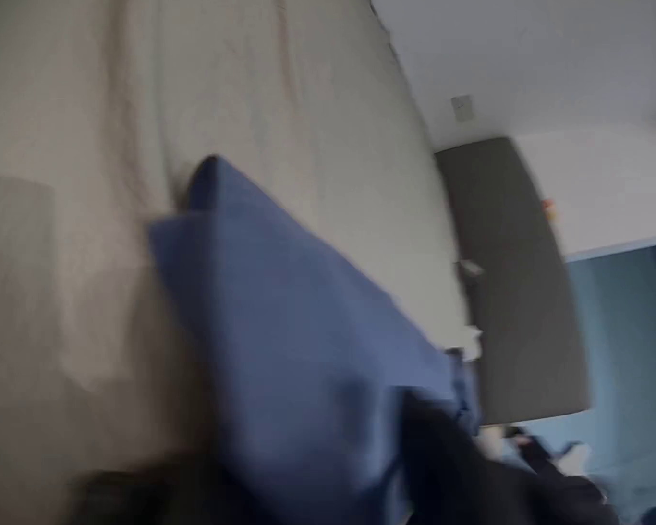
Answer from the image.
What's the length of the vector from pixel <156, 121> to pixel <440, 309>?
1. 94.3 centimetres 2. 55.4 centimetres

2. 55.4 centimetres

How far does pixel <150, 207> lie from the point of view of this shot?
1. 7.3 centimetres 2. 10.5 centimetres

1. 7.3 centimetres

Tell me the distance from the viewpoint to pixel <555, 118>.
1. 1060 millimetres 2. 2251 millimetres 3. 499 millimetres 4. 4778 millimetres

1. 1060 millimetres

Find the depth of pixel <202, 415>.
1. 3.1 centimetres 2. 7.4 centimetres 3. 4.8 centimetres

2. 7.4 centimetres

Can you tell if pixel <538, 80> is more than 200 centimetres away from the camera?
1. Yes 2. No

2. No

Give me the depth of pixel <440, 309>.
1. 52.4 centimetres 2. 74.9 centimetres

1. 52.4 centimetres

